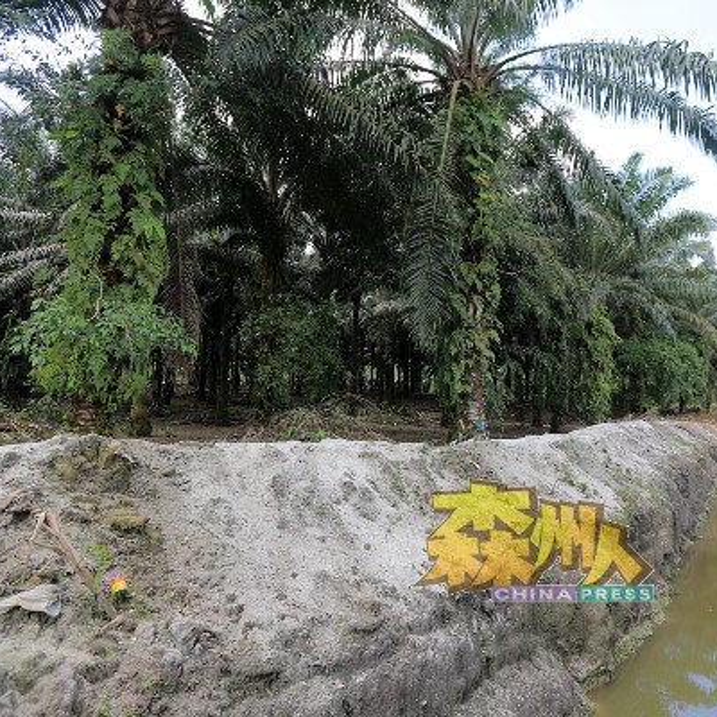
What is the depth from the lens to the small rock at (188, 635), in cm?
338.9
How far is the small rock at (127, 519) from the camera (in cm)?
401.6
